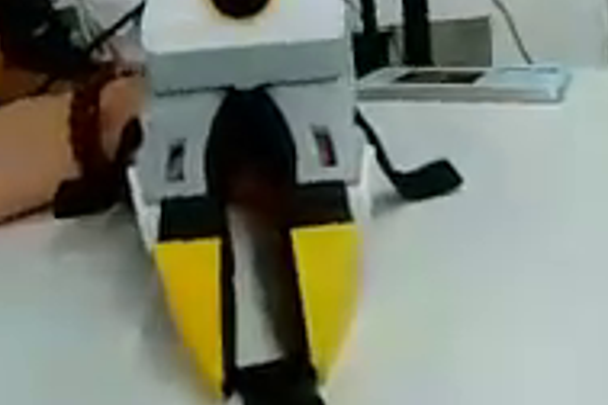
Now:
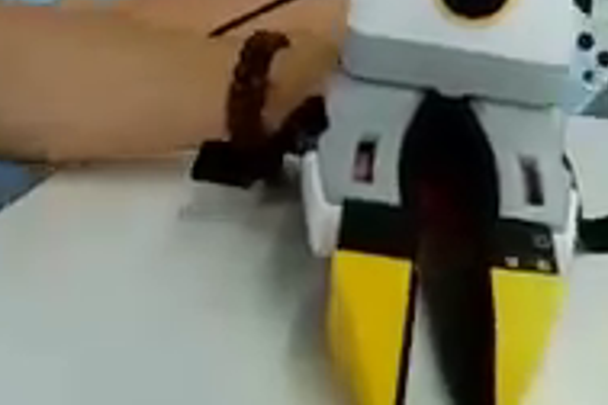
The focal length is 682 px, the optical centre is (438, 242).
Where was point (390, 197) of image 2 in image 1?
[199, 189]
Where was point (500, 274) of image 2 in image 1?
[299, 232]
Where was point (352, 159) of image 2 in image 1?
[165, 164]
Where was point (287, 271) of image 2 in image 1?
[138, 275]
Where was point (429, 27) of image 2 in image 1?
[210, 33]
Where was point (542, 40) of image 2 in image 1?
[312, 20]
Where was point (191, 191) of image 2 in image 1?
[54, 228]
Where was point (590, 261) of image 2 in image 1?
[407, 210]
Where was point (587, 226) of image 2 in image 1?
[401, 179]
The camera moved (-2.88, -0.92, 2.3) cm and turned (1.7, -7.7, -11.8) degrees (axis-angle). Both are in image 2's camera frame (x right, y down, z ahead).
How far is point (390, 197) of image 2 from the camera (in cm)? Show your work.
Same point in image 1: (199, 189)
Lens distortion: too large to triangulate
Estimated depth: about 19.6 cm
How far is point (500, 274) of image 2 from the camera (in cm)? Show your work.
Same point in image 1: (299, 232)
Lens distortion: small
Corrected for the turn = (299, 232) rotated by (-1.7, 7.7, 11.8) degrees = (395, 234)
Parallax in x = 395 - 500 = -105 px
Pixels from centre = 395 - 438 = -43 px
Depth = (focal length * move right - pixels from centre * move ahead) / parallax = (682 * (-2.88) - (-43) * 2.3) / (-105) = (-1964.16 - (-98.9)) / (-105) = -1865.26 / (-105) = 17.8 cm
